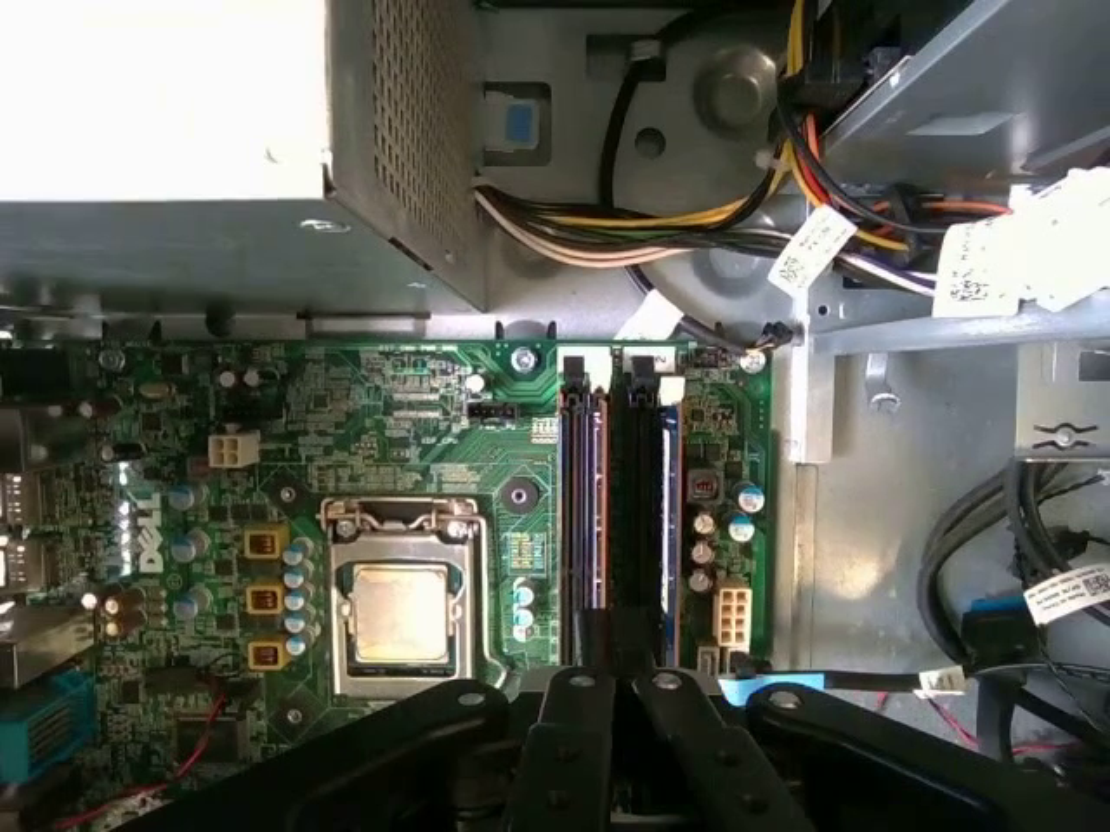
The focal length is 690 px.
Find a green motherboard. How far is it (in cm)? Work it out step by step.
Location: (267, 524)
Endpoints: (54, 576), (768, 571)
Apparent size = √((768 − 54)² + (576 − 571)²) = 714 px
True size ≈ 23.5 cm
Depth = focal length × true size ÷ apparent size = 690 × 23.5 ÷ 714 = 22.7 cm
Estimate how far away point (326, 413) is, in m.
0.219
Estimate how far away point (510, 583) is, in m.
0.223
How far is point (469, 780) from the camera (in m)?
0.101
